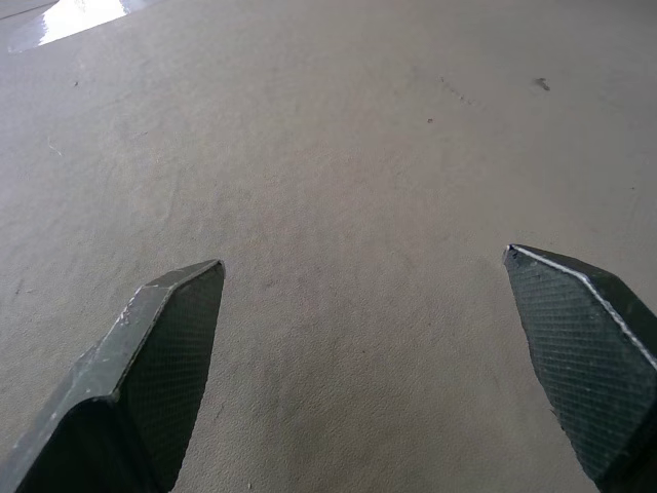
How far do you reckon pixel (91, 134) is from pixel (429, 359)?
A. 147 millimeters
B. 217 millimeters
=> A.
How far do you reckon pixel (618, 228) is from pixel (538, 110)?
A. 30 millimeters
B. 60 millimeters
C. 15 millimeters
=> B.
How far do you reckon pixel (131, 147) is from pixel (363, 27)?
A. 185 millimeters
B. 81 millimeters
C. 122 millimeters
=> C.
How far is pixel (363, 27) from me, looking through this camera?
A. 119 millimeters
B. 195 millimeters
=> B.
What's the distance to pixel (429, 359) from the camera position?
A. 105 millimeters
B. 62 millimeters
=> A.
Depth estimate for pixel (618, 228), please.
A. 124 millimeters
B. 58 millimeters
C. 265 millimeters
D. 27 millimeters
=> A.
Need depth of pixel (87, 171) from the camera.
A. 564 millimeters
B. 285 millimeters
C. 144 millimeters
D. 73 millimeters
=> C.
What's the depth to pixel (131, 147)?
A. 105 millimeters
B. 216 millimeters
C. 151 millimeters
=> C.
